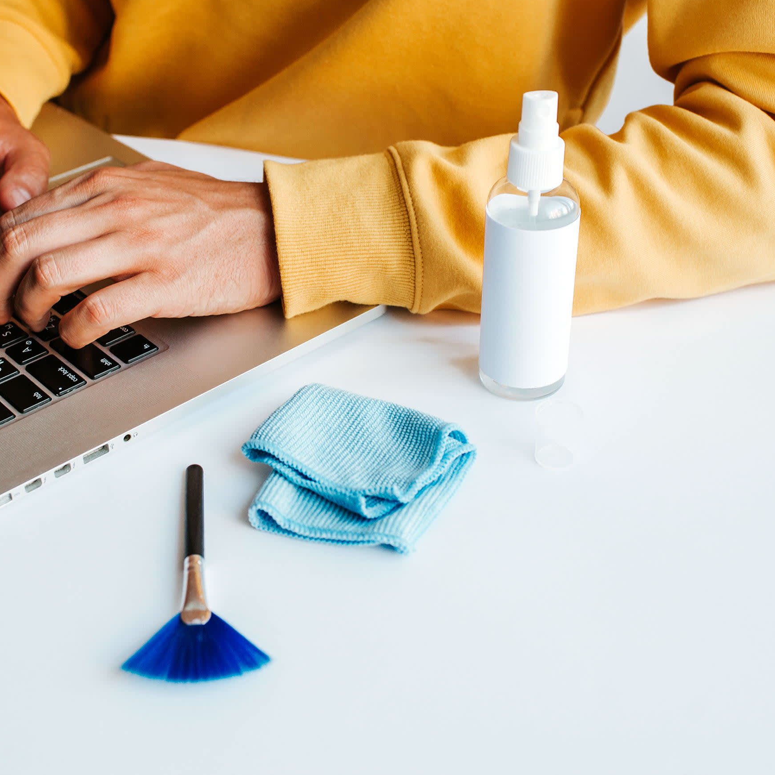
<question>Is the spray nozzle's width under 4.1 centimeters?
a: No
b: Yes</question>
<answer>b</answer>
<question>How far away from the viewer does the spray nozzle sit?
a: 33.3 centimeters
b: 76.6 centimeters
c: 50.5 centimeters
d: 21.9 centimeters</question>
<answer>c</answer>
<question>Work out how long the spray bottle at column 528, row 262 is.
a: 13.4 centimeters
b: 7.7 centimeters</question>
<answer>a</answer>
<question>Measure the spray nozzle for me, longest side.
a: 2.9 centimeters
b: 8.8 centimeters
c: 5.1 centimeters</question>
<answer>c</answer>
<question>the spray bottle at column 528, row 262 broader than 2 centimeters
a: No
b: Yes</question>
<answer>b</answer>
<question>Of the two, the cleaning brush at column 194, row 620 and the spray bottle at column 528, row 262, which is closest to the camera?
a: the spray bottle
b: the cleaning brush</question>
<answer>b</answer>
